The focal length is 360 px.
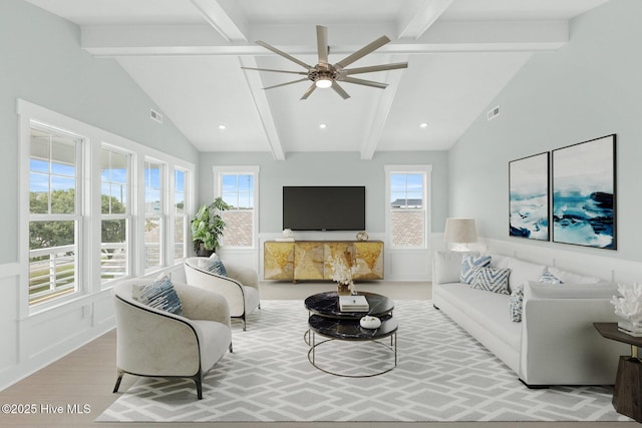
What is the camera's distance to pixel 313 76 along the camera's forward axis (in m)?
2.95

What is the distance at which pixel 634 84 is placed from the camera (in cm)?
298

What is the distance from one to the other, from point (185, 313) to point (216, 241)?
358cm

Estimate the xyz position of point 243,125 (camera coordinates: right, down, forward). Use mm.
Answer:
(-1372, -1558, 6332)

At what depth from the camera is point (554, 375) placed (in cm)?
277

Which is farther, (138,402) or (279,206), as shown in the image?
(279,206)

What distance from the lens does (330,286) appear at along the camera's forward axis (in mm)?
6785

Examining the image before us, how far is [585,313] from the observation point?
273 cm

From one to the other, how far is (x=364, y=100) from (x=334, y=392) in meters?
4.14

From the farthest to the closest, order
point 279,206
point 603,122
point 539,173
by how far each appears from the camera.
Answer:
1. point 279,206
2. point 539,173
3. point 603,122

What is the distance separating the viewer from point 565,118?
3.84 metres

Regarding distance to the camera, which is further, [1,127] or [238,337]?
[238,337]

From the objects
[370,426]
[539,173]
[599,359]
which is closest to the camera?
[370,426]

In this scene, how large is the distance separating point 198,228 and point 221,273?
2.40 meters

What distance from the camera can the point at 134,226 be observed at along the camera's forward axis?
491 centimetres

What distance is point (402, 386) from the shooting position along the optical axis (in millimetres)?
2840

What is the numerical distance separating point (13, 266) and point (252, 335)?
226 cm

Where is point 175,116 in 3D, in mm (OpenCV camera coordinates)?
(-2397, -1598, 5895)

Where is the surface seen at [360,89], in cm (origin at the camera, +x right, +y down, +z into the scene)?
(57, -178, 514)

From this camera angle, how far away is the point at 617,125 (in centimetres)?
317

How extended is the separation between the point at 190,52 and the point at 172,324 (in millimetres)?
2855

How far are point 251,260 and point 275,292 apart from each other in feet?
4.32

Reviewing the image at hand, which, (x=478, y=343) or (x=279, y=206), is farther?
(x=279, y=206)
